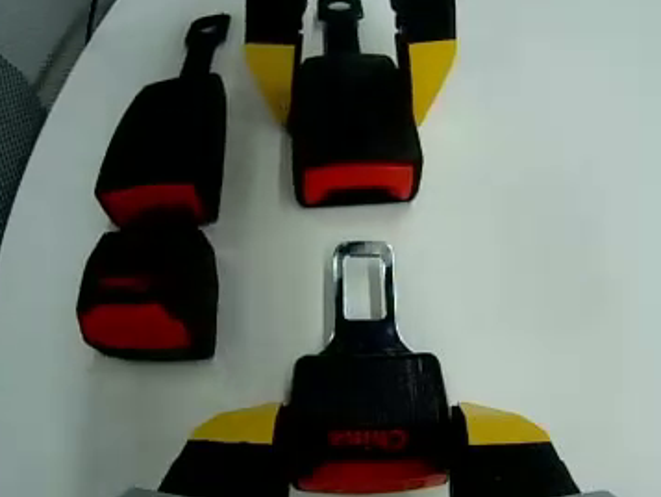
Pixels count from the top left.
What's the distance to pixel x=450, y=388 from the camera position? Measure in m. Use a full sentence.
The z-distance from the camera to pixel x=450, y=388 is 0.134 metres.
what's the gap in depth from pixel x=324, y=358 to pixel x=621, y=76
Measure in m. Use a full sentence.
The distance from the camera to pixel x=621, y=76 exceeds that to pixel x=324, y=358 by 0.084 metres.
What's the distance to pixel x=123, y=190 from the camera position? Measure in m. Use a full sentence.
In camera coordinates, pixel x=123, y=190 has a depth of 0.137 metres.
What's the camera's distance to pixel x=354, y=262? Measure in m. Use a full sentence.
The scene depth at pixel x=354, y=262 is 0.153 metres.
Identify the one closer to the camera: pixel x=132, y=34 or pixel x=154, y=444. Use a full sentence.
Weighing pixel x=132, y=34 against pixel x=154, y=444 for camera distance, the nearer is pixel x=154, y=444.
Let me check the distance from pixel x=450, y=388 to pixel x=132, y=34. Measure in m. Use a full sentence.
Measured point to point, pixel x=450, y=388 and pixel x=132, y=34 are 0.307 metres apart.
